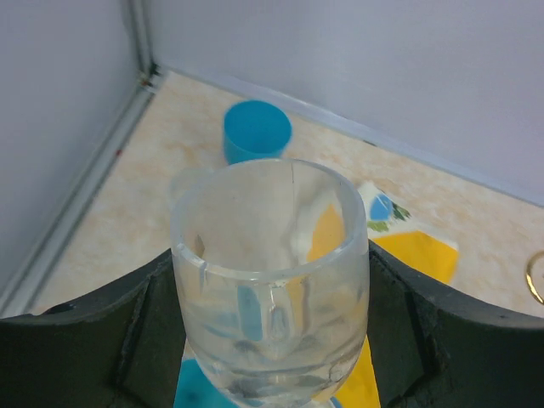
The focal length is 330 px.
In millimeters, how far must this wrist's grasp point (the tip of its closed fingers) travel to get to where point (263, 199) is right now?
23

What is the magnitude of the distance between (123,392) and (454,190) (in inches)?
27.22

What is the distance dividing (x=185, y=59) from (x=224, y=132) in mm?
319

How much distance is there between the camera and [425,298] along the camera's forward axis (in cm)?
8.1

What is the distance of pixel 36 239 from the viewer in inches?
18.69

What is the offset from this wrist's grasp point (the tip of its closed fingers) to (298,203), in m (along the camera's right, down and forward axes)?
(0.009, -0.020, 0.000)

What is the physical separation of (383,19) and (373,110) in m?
0.175

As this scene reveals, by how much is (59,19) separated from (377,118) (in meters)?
0.512

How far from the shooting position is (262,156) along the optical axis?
1.256ft

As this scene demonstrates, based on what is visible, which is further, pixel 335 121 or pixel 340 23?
pixel 335 121

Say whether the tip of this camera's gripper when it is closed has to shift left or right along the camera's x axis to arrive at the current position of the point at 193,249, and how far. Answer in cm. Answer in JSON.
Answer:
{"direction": "left", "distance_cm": 3.3}

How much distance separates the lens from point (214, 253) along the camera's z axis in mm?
143

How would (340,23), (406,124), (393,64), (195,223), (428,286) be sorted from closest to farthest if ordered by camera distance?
1. (428,286)
2. (195,223)
3. (340,23)
4. (393,64)
5. (406,124)

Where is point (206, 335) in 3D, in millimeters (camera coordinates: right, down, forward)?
(-22, 41, 103)

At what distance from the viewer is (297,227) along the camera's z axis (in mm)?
153

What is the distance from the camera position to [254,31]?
0.535 metres

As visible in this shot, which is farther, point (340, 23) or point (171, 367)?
point (340, 23)

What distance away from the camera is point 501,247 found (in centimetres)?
61.8

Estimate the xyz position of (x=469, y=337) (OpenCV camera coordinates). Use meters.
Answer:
(0.035, 0.024, 0.060)

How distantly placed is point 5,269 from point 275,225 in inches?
18.30

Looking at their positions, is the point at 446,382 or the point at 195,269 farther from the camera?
the point at 195,269

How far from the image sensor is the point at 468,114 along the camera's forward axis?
22.13 inches

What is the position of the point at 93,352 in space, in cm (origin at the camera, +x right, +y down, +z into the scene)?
(-3.6, 2.9, 6.5)

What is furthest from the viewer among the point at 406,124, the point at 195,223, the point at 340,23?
the point at 406,124

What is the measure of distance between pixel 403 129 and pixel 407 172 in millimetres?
82

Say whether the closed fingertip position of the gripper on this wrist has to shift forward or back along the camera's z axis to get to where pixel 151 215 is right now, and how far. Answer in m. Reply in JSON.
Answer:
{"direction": "forward", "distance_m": 0.346}

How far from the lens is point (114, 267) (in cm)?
45.4
